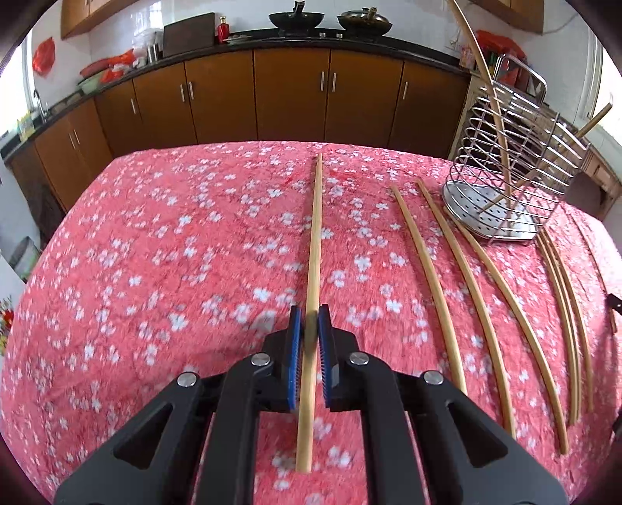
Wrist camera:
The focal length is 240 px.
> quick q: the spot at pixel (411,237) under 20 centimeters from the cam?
yes
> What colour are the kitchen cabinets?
Brown
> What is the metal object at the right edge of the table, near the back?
A wire basket
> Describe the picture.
A black gripper holds a wooden stick over a table with a floral pink cover, with more sticks and a wire basket to the right and a kitchen counter behind.
